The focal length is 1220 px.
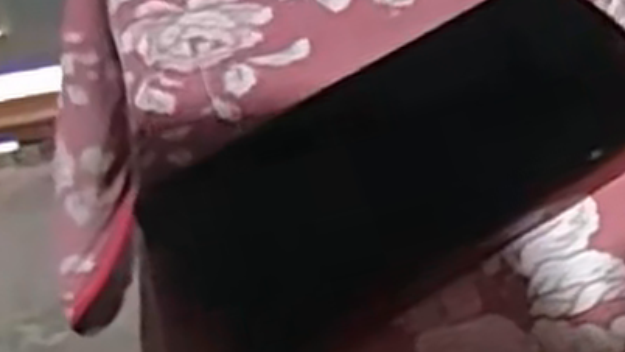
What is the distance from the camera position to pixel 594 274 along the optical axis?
347mm

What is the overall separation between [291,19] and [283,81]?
3.0 centimetres

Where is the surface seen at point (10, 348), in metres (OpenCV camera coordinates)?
(-0.325, 0.185, 1.318)

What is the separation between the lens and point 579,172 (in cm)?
36.2

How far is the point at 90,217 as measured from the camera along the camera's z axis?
0.62 m

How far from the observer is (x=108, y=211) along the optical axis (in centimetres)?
62.4

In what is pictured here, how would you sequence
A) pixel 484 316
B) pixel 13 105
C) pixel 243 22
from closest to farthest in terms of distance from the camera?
pixel 484 316, pixel 243 22, pixel 13 105

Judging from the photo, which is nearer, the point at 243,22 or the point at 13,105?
the point at 243,22

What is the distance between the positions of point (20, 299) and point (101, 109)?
0.82 meters

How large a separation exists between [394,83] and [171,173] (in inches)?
2.95

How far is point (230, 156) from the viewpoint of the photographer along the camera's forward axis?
37.3 cm

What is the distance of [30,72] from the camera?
148.8cm

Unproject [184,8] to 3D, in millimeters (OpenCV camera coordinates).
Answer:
(-44, -57, 424)

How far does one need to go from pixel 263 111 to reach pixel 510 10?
0.288 ft

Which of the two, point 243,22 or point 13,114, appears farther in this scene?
point 13,114

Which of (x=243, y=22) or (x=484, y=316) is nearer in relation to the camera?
(x=484, y=316)

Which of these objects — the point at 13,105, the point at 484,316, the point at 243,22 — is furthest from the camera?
the point at 13,105

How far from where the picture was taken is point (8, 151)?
154.6 cm

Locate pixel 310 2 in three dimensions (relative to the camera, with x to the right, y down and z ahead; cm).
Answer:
(-0.1, -6.0, 42.5)

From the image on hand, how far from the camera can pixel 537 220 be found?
356mm

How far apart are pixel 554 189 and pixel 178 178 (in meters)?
0.11

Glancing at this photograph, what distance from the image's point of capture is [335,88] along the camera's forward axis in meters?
0.39

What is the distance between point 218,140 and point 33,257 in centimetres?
103.9
